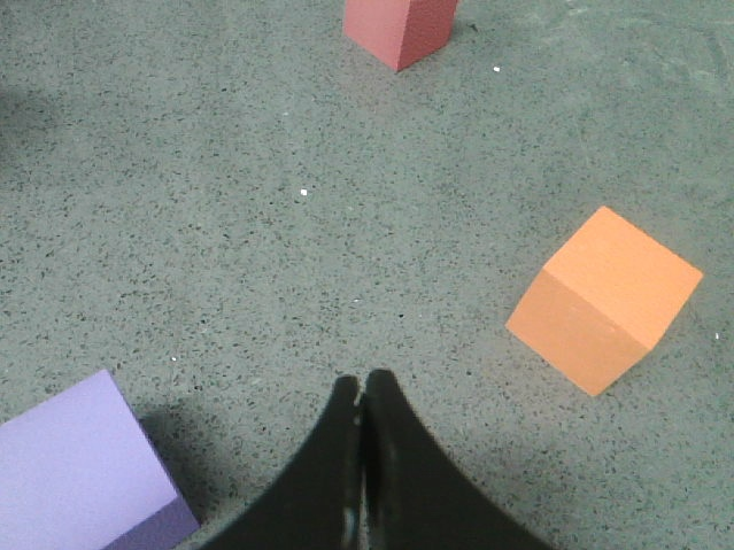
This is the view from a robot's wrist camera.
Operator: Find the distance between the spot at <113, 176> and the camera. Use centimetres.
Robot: 35.0
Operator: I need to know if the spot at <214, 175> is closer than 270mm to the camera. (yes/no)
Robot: No
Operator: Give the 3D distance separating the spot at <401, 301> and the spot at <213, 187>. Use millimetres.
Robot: 139
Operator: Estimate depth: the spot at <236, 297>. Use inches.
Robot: 12.4
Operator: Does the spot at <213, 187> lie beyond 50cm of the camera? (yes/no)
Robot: No
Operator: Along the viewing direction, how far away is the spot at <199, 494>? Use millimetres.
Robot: 258
